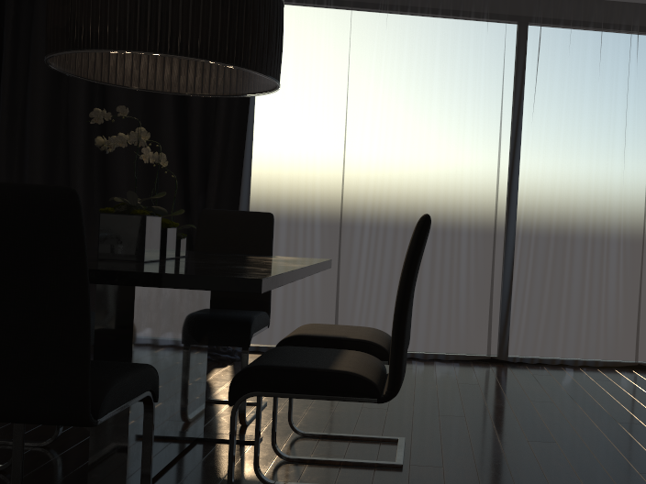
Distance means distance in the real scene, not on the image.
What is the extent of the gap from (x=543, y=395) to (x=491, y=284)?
49.0 inches

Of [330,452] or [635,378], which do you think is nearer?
[330,452]

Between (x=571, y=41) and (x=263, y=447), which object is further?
(x=571, y=41)

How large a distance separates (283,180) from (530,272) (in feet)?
6.16

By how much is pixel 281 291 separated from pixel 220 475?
2.83 m

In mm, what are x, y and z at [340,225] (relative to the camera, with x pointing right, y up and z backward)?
(130, 118, -5681)

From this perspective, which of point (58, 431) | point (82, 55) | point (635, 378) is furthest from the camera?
point (635, 378)

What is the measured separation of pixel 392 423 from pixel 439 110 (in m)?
2.61

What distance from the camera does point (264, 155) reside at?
570cm

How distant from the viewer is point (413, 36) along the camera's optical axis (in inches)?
221

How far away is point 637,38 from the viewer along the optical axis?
556 centimetres

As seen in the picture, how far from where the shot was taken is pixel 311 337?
122 inches

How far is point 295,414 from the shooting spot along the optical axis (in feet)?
12.8

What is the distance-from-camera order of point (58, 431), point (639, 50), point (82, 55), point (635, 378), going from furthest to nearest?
point (639, 50) → point (635, 378) → point (58, 431) → point (82, 55)

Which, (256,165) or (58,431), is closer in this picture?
(58,431)

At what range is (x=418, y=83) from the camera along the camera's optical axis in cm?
568

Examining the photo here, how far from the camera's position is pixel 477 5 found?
18.4 feet

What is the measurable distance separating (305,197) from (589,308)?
2.20 metres

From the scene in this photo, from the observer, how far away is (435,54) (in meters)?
5.68

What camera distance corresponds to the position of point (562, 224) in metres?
5.65

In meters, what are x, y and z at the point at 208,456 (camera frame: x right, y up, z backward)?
(-0.43, -0.83, -3.16)

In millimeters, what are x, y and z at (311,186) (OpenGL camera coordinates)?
(-73, 384, -5658)

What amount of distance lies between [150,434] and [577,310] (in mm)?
3949
